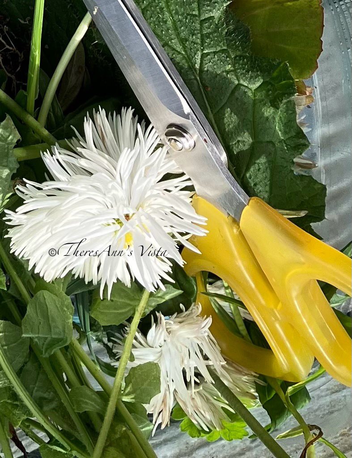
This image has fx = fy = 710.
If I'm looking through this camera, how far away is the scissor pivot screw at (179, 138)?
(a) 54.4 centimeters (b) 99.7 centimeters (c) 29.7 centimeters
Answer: (c)
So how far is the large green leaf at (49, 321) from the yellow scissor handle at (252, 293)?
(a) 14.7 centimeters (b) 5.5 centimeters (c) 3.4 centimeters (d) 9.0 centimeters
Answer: (d)
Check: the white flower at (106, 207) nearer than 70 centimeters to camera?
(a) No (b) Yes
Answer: (b)
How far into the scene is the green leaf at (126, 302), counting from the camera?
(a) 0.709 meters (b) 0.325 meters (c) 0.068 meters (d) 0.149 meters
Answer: (b)
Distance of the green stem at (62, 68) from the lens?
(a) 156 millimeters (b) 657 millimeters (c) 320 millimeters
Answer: (c)
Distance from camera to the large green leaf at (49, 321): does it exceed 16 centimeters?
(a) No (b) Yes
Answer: (b)
